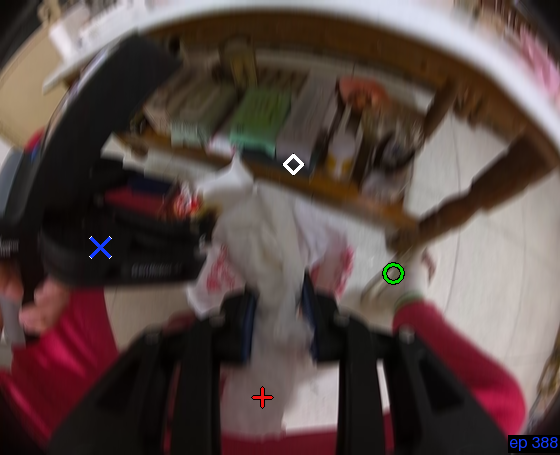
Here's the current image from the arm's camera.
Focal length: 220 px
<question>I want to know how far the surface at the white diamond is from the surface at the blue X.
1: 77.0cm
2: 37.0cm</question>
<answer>2: 37.0cm</answer>
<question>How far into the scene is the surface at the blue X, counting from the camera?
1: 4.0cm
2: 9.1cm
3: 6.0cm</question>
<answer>3: 6.0cm</answer>
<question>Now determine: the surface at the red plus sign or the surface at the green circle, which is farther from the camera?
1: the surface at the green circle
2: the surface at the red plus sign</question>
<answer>1: the surface at the green circle</answer>
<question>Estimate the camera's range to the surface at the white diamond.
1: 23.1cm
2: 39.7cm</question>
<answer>2: 39.7cm</answer>
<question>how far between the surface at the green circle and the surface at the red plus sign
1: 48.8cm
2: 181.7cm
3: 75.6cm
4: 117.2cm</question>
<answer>1: 48.8cm</answer>
